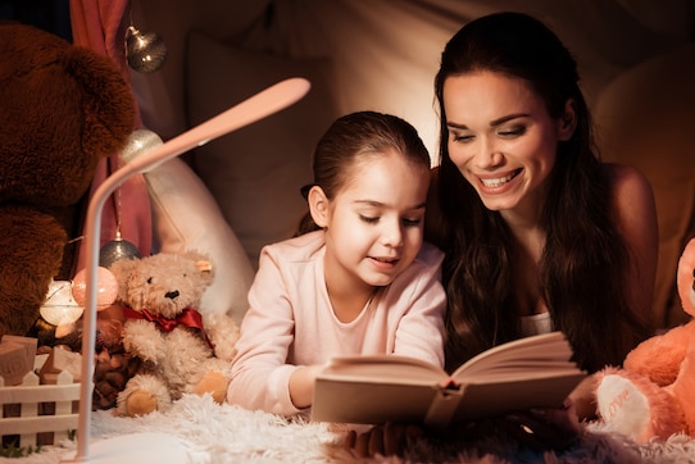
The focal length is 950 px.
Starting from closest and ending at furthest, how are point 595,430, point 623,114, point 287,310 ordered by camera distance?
1. point 595,430
2. point 287,310
3. point 623,114

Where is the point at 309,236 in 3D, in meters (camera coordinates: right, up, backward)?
(-0.07, -0.01, -1.81)

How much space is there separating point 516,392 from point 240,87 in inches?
56.0

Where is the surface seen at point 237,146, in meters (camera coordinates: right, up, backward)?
(-0.27, 0.21, -2.38)

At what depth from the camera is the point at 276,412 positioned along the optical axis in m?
1.58

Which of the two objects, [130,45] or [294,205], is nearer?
[130,45]

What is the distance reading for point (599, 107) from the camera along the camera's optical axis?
7.48ft

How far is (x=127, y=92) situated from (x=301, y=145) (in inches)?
30.3

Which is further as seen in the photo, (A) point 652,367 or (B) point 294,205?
(B) point 294,205

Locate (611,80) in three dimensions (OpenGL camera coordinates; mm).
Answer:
(649, 374, -2319)

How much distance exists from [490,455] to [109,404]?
752mm

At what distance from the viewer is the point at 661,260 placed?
7.00 ft

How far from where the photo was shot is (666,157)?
7.09 ft

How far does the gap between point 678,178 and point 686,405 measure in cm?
80

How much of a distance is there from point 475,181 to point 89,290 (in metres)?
0.79

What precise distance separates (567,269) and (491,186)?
22cm

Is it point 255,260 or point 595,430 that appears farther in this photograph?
point 255,260

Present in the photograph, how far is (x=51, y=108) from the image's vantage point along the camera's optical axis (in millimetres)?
1692

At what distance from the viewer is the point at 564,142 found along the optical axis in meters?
1.82

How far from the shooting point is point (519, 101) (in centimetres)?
168

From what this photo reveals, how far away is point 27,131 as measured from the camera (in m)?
1.68

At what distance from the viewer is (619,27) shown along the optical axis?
242 centimetres

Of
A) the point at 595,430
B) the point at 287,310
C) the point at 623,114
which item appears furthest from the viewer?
the point at 623,114
